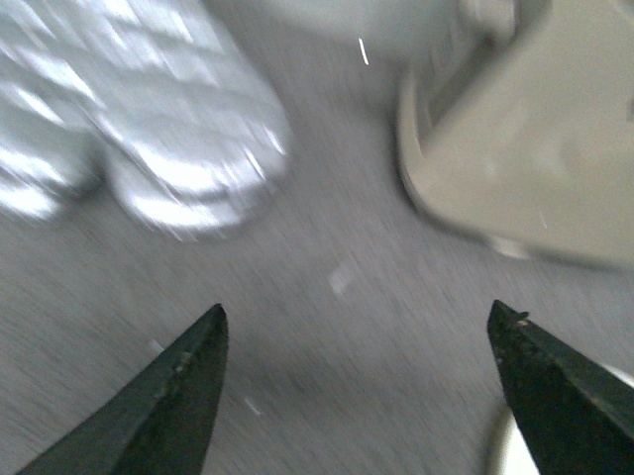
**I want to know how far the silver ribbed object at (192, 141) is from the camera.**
19.4 cm

